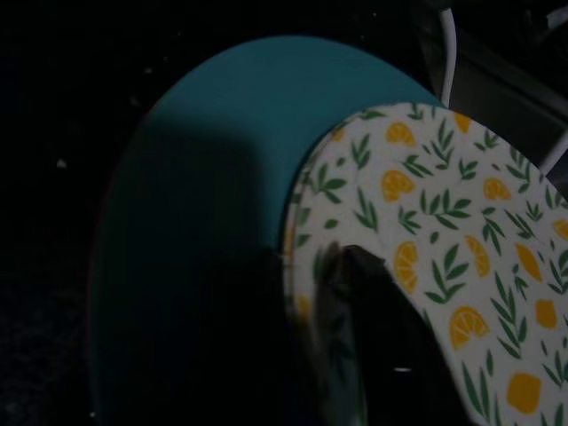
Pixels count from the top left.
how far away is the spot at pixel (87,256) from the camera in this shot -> About 10.4 centimeters.
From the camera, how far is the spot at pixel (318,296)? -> Depth: 10.2 centimeters.
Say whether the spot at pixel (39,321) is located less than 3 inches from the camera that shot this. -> no
